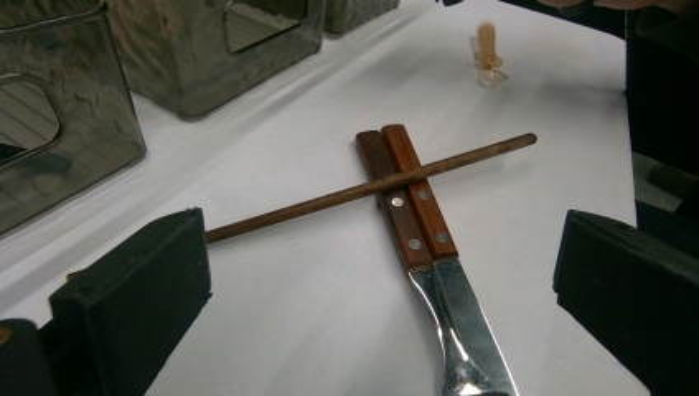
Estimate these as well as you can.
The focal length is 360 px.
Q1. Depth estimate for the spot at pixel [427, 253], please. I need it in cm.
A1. It's 16.5 cm away.

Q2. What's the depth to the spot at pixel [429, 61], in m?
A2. Close to 0.329 m.

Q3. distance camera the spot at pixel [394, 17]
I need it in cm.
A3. It's roughly 39.0 cm from the lens.

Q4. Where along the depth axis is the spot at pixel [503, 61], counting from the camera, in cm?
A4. It's 35.4 cm away.

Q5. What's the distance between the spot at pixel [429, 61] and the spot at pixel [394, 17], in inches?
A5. It's about 3.8 in.

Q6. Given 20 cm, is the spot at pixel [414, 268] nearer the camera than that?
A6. yes

